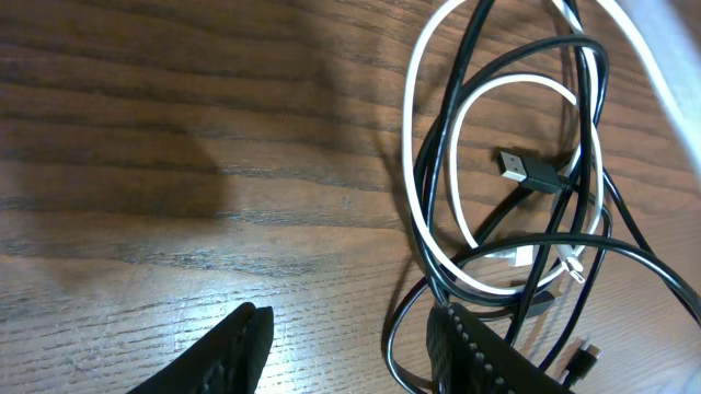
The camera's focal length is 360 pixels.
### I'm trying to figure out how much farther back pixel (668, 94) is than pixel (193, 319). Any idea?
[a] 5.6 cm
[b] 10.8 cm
b

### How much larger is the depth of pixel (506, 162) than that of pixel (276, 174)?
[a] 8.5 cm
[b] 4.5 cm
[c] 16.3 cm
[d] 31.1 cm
b

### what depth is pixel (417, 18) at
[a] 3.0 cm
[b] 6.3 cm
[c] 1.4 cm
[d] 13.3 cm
d

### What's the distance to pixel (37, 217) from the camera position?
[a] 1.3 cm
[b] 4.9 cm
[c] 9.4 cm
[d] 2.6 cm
c

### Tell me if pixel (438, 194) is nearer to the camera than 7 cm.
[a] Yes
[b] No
b

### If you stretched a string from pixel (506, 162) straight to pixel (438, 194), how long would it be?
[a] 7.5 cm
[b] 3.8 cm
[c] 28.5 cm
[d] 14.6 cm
b

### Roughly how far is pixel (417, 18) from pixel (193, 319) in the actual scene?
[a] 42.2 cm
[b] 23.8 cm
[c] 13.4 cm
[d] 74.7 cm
c

